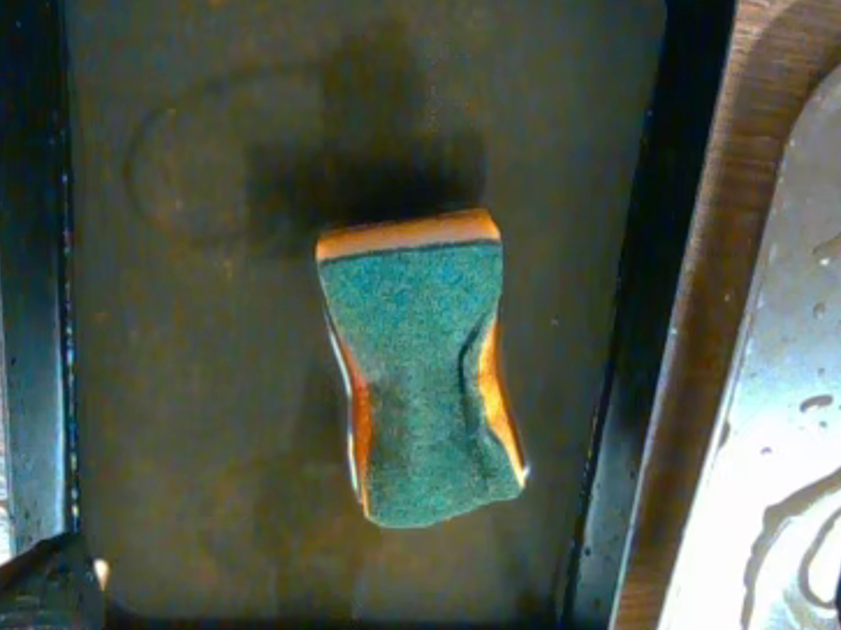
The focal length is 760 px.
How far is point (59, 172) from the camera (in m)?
0.224
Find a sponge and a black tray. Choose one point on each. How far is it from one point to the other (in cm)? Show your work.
Sponge: at (408, 272), depth ~ 21.7 cm
Black tray: at (320, 59), depth ~ 22.8 cm
Difference in the image plane ~ 7.1 cm
Depth difference = 22.8 - 21.7 = 1.1 cm
Distance = sqrt(difference in the image plane**2 + depth difference**2) = sqrt(7.1**2 + 1.1**2) = 7.2 cm
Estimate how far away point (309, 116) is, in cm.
23.2
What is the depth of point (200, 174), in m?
0.233
